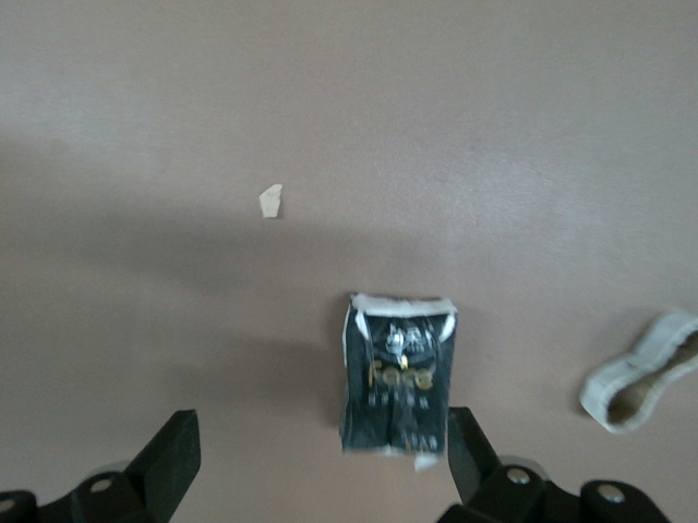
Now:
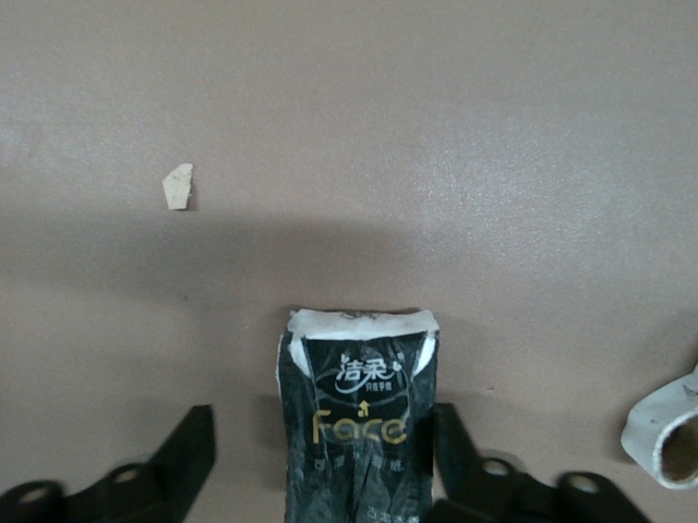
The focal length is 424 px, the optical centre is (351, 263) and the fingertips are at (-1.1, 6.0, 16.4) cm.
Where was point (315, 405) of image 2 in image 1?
[371, 359]
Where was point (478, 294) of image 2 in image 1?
[484, 290]
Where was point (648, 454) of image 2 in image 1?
[598, 409]
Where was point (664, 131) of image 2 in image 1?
[623, 179]
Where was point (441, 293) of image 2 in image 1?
[457, 288]
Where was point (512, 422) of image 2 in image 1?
[503, 384]
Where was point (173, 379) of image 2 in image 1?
[259, 341]
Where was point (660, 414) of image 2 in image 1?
[609, 381]
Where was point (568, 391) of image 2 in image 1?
[545, 362]
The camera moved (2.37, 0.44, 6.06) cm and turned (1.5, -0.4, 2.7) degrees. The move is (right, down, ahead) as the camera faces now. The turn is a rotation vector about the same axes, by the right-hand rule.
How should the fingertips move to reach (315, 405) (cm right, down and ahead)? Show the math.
Match in image 1: (371, 359)
Lens distortion: small
Corrected for the turn = (371, 359) rotated by (-1.5, 0.4, -2.7) degrees = (379, 370)
Disparity in x = 379 - 315 = 64 px
Pixels from centre = 379 - 351 = 28 px
Depth = (focal length * move right - pixels from centre * move ahead) / disparity = (424 * 2.37 - 28 * 6.06) / 64 = (1004.88 - 169.68) / 64 = 835.2 / 64 = 13.1 cm
Right of the camera = (x - centre x) * depth / focal length = (315 - 351) * 13.1 / 424 = -1.1 cm
Down from the camera = (y - centre y) * depth / focal length = (405 - 263) * 13.1 / 424 = 4.4 cm
Offset = (right, down, depth) - fingertips = (-1.1, 4.4, 13.1) - (-1.1, 6.0, 16.4) = (0.0, -1.6, -3.3) cm
Is that point where the fingertips would close? no
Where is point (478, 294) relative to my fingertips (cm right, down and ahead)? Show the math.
Match in image 1: (484, 290)
Lens distortion: small
Corrected for the turn = (484, 290) rotated by (-1.5, 0.4, -2.7) degrees = (489, 295)
Disparity in x = 489 - 478 = 11 px
Pixels from centre = 489 - 351 = 138 px
Depth = (focal length * move right - pixels from centre * move ahead) / disparity = (424 * 2.37 - 138 * 6.06) / 11 = (1004.88 - 836.28) / 11 = 168.6 / 11 = 15.3 cm
Right of the camera = (x - centre x) * depth / focal length = (478 - 351) * 15.3 / 424 = 4.6 cm
Down from the camera = (y - centre y) * depth / focal length = (294 - 263) * 15.3 / 424 = 1.1 cm
Offset = (right, down, depth) - fingertips = (4.6, 1.1, 15.3) - (-1.1, 6.0, 16.4) = (5.7, -4.9, -1.1) cm
Is that point where the fingertips would close? no
